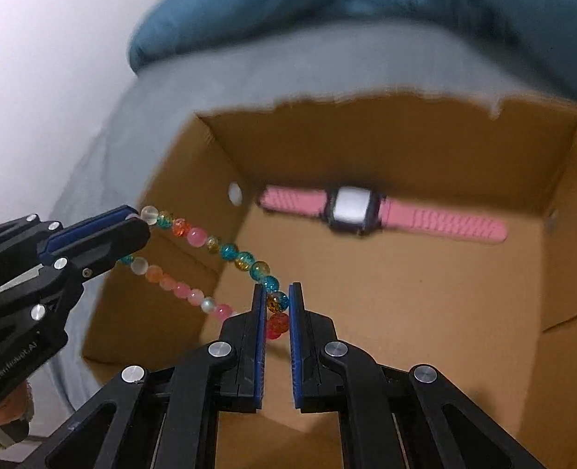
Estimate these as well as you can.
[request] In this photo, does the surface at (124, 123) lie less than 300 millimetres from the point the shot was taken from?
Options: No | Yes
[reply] No
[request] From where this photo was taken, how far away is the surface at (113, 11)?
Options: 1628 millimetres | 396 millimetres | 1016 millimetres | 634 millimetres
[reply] 1016 millimetres
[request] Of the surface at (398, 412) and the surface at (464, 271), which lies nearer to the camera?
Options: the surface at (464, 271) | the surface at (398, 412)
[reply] the surface at (398, 412)
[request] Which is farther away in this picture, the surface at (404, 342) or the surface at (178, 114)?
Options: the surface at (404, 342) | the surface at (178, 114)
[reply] the surface at (178, 114)
